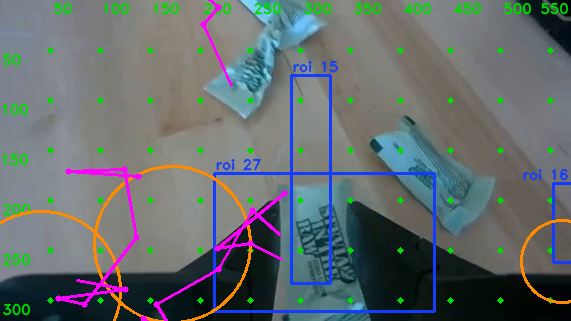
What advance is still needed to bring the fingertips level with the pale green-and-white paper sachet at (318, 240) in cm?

approx. 0.8 cm

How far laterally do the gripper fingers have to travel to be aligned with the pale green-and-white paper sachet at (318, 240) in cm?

right by 0.3 cm

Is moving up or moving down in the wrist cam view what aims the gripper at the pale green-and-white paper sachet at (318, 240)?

down

